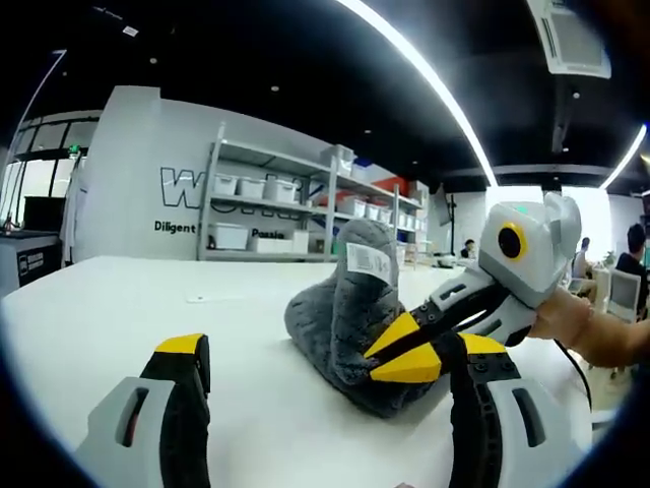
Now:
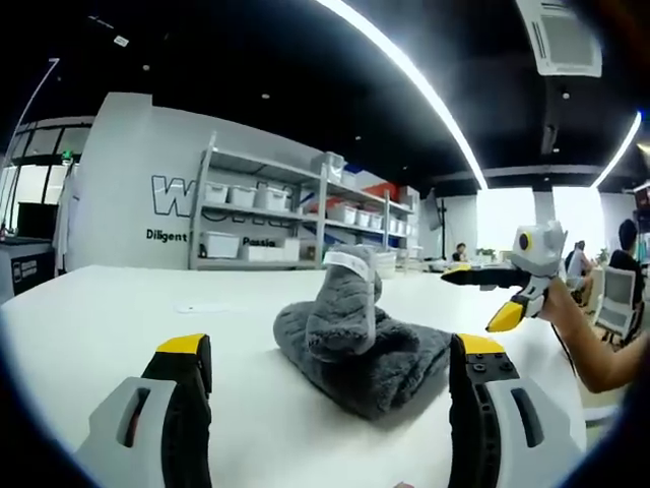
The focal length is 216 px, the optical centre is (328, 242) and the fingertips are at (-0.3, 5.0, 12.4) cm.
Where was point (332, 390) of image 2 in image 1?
[344, 386]
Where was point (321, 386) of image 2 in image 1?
[333, 381]
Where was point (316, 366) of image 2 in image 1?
[328, 360]
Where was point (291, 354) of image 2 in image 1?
[303, 345]
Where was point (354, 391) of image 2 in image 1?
[367, 388]
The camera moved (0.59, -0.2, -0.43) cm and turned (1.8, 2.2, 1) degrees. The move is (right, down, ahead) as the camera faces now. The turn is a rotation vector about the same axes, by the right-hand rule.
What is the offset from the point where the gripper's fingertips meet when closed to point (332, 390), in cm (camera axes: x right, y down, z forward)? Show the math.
In image 1: (344, 386)
Lens distortion: too large to triangulate
Depth: about 15.7 cm
Right of the camera: about 0.3 cm
Down from the camera: about 13.0 cm
Offset = (right, down, depth) - fingertips = (0.3, 13.0, 15.7) - (-0.3, 5.0, 12.4) = (0.6, 8.0, 3.3) cm
Would closing now pinch that exact spot? no
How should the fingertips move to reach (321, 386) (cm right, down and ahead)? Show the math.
In image 1: (333, 381)
Lens distortion: too large to triangulate
Depth: about 17.0 cm
Right of the camera: about -0.7 cm
Down from the camera: about 13.5 cm
Offset = (right, down, depth) - fingertips = (-0.7, 13.5, 17.0) - (-0.3, 5.0, 12.4) = (-0.4, 8.5, 4.6) cm
Would closing now pinch that exact spot? no
